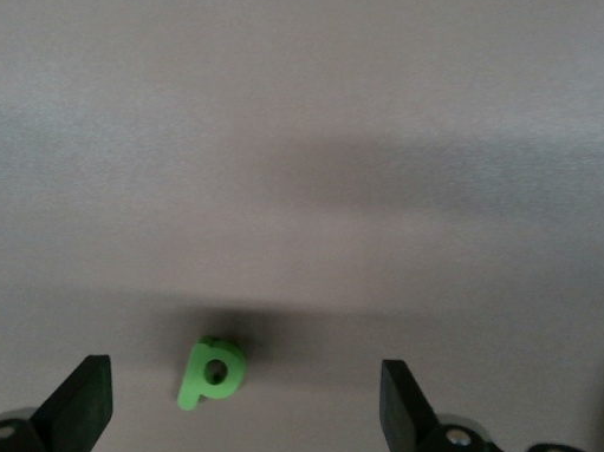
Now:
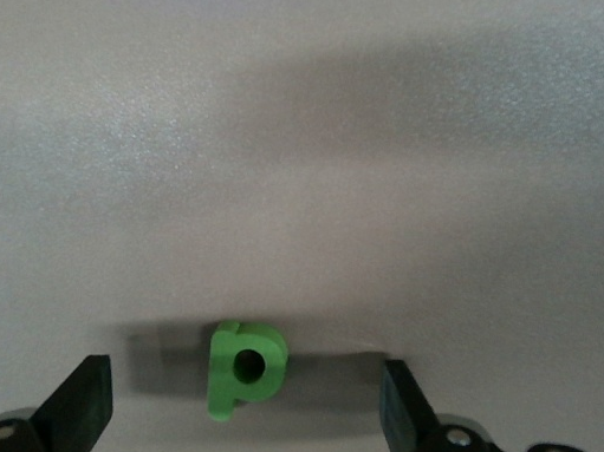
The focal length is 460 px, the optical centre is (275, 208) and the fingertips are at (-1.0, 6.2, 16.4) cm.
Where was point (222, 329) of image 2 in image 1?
[200, 342]
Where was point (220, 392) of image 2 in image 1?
[190, 388]
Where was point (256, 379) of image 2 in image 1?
[219, 381]
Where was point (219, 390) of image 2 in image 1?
[189, 386]
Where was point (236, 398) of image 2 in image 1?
[202, 394]
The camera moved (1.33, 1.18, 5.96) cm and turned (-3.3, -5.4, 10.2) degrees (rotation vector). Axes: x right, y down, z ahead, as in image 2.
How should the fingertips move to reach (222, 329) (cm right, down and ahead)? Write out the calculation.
In image 1: (200, 342)
Lens distortion: small
Corrected for the turn = (200, 342) rotated by (3.3, 5.4, -10.2) degrees = (266, 320)
Shift in x = 266 - 222 = 44 px
Pixels from centre = 266 - 275 = -9 px
Depth = (focal length · move right - pixels from centre · move ahead) / shift = (460 · 1.33 - (-9) · 5.96) / 44 = (611.8 - (-53.64)) / 44 = 665.44 / 44 = 15.1 cm
Right of the camera = (x - centre x) · depth / focal length = (222 - 275) · 15.1 / 460 = -1.7 cm
Down from the camera = (y - centre y) · depth / focal length = (329 - 208) · 15.1 / 460 = 4.0 cm
Offset = (right, down, depth) - fingertips = (-1.7, 4.0, 15.1) - (-1.0, 6.2, 16.4) = (-0.7, -2.2, -1.3) cm
Between the fingers? no
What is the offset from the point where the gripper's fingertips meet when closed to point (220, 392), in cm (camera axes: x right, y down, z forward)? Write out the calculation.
In image 1: (190, 388)
Lens distortion: small
Corrected for the turn = (190, 388) rotated by (3.3, 5.4, -10.2) degrees = (265, 365)
Shift in x = 265 - 220 = 45 px
Pixels from centre = 265 - 275 = -10 px
Depth = (focal length · move right - pixels from centre · move ahead) / shift = (460 · 1.33 - (-10) · 5.96) / 45 = (611.8 - (-59.6)) / 45 = 671.4 / 45 = 14.9 cm
Right of the camera = (x - centre x) · depth / focal length = (220 - 275) · 14.9 / 460 = -1.8 cm
Down from the camera = (y - centre y) · depth / focal length = (392 - 208) · 14.9 / 460 = 6.0 cm
Offset = (right, down, depth) - fingertips = (-1.8, 6.0, 14.9) - (-1.0, 6.2, 16.4) = (-0.8, -0.2, -1.5) cm
Between the fingers? yes
